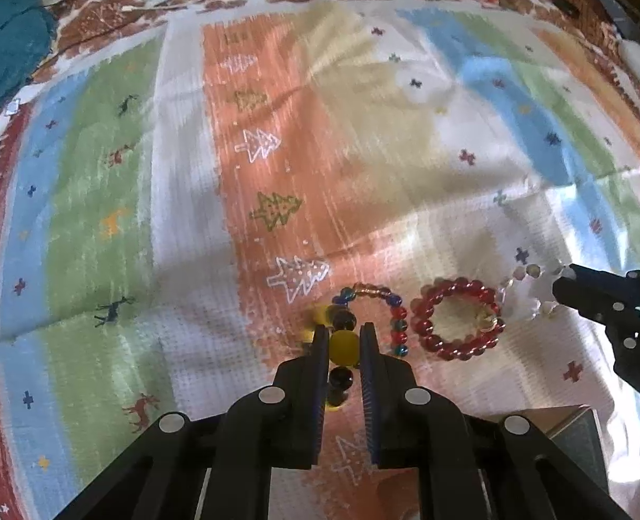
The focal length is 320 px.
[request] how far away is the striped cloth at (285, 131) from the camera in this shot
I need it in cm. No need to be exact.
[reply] It's 28 cm away.
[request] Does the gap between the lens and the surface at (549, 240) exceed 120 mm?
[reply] Yes
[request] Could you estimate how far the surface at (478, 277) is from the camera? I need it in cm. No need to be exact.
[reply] Maybe 24 cm.
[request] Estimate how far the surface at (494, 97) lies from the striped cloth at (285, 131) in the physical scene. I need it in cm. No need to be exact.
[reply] That's roughly 27 cm.
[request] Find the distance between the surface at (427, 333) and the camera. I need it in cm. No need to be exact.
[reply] 22 cm, roughly.
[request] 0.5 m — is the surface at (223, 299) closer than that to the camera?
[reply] Yes
